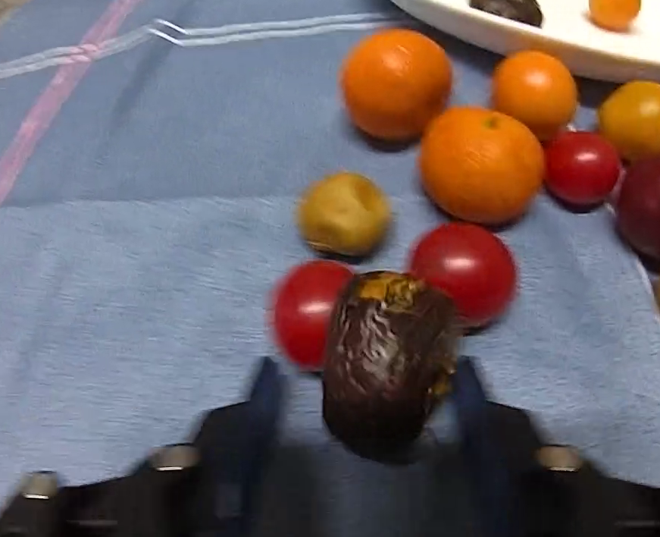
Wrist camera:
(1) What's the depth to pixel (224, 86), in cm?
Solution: 21.7 cm.
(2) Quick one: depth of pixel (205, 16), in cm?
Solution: 26.8 cm.
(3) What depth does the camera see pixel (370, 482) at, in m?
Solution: 0.114 m.
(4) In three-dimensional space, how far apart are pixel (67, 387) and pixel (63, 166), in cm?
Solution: 11.4 cm.
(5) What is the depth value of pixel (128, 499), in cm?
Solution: 6.7 cm.
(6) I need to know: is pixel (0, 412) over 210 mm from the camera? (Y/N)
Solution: N.
